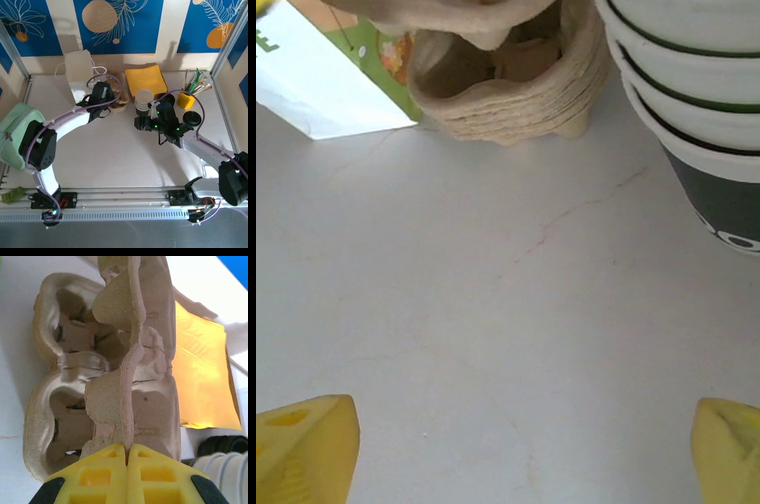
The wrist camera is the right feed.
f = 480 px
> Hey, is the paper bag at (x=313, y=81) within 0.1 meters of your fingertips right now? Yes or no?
No
